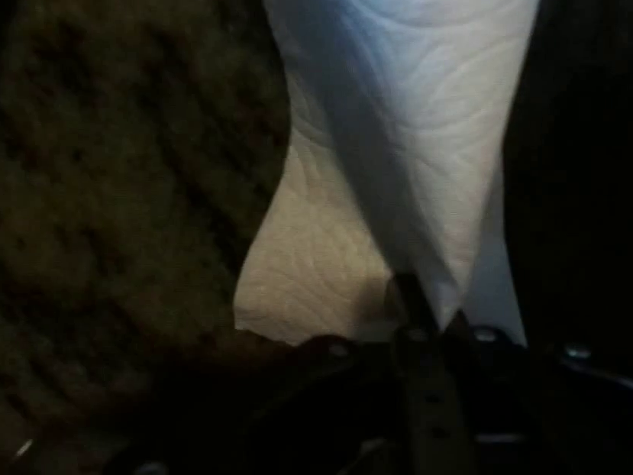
* **the spot at pixel (224, 331) depth (from camera) (cm):** 21.0
* **camera proximity the spot at pixel (39, 345) vs the napkin at (431, 127):** napkin at (431, 127)
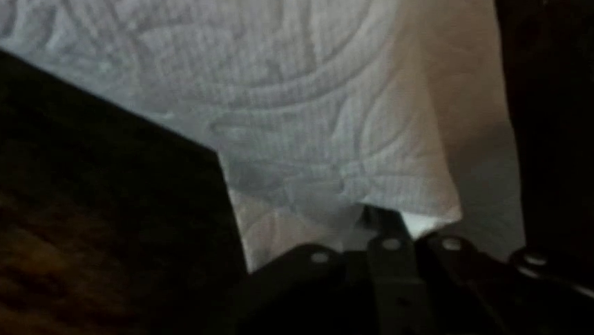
* **the spot at pixel (498, 192) depth (from camera) (cm):** 15.6
* **camera proximity the spot at pixel (134, 310) vs the spot at pixel (18, 78):** spot at pixel (18, 78)
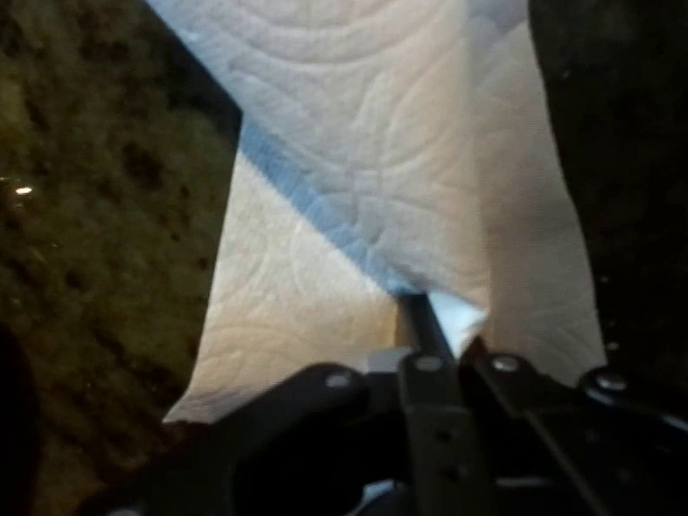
* **the spot at pixel (494, 334) depth (from camera) (cm):** 17.2
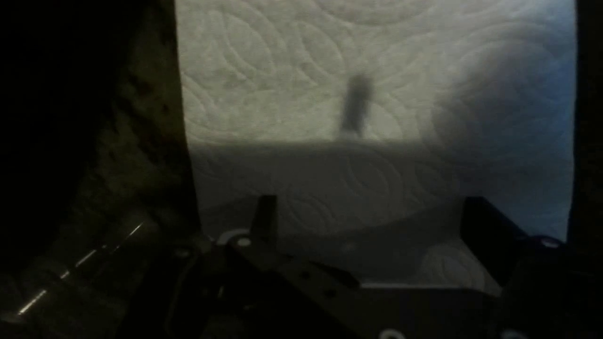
* **the napkin at (386, 141) depth (from camera) (cm):** 15.1
